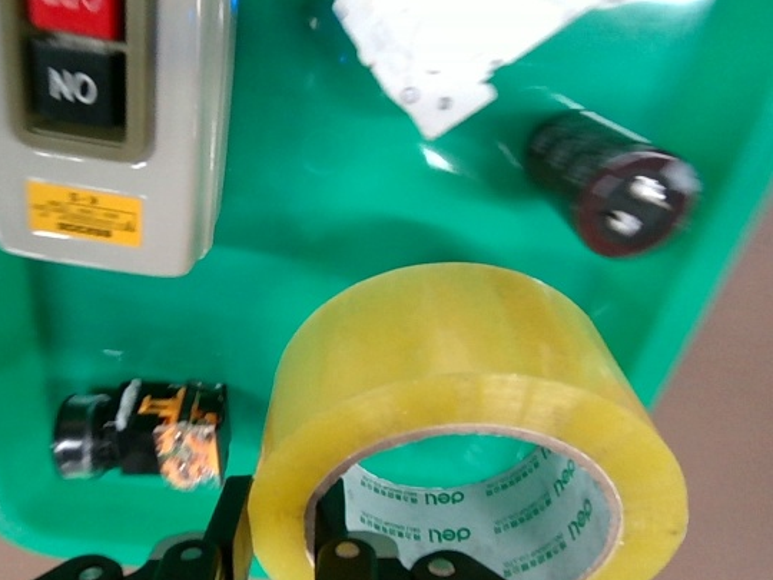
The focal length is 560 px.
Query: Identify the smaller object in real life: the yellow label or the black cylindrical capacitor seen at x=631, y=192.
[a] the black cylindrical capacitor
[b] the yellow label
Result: [b] the yellow label
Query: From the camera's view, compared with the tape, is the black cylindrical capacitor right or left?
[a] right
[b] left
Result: [a] right
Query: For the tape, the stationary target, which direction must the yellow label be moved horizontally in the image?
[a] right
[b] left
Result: [a] right
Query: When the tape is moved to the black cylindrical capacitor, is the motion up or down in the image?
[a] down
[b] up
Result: [b] up
